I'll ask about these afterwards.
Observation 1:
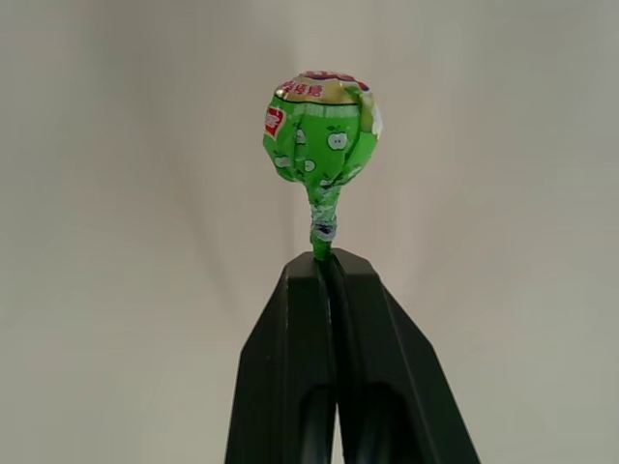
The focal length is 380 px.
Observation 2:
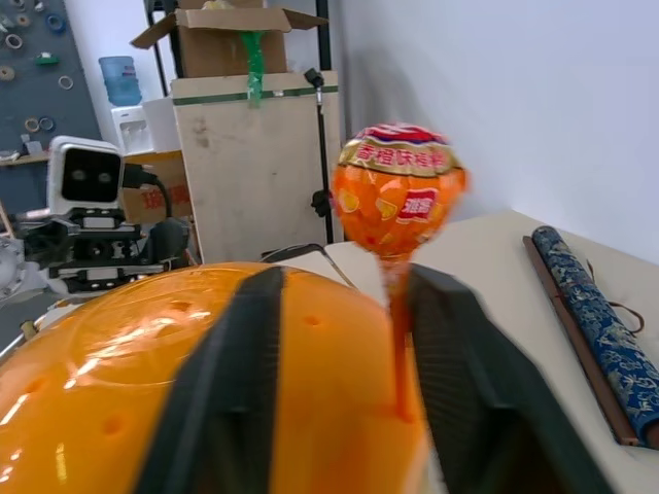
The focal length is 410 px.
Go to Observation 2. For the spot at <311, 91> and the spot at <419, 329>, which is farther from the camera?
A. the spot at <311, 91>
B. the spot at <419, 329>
A.
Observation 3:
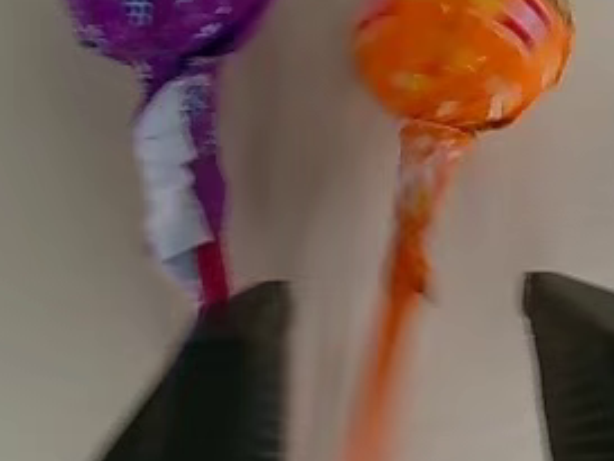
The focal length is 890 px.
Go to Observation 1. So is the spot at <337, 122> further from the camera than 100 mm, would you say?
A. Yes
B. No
B.
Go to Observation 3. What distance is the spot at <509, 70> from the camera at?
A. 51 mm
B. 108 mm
B.
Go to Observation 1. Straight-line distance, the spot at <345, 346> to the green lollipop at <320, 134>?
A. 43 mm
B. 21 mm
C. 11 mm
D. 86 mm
A.
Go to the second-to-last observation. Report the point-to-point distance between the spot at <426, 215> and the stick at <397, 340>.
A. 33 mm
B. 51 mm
A.
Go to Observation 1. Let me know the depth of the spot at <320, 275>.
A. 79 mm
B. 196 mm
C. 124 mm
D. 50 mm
A.
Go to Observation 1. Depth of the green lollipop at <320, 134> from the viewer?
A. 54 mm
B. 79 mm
B.
